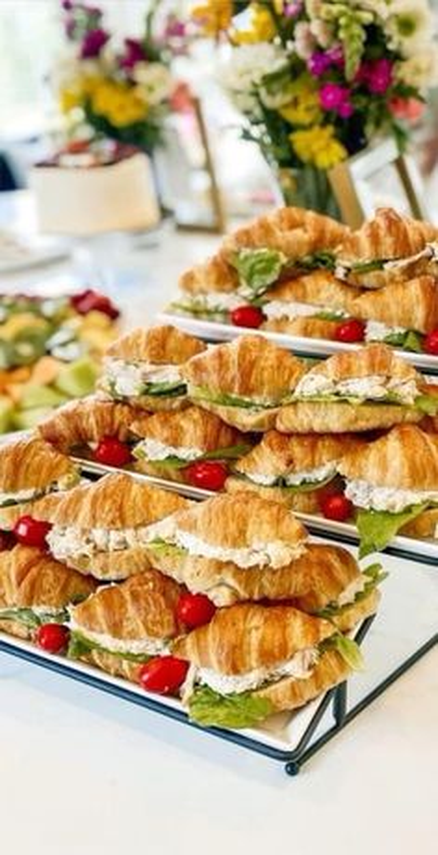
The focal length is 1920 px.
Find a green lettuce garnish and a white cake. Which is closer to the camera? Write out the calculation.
Green lettuce garnish: pixel (227, 709), depth ≈ 121.7 cm
White cake: pixel (95, 193), depth ≈ 235.6 cm
Depths: 121.7 < 235.6
Answer: green lettuce garnish
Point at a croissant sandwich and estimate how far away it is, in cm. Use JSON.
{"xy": [260, 663], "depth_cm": 122.3}
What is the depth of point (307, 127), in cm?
211.4
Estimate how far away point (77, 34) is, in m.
2.592
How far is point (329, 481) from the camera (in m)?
1.401
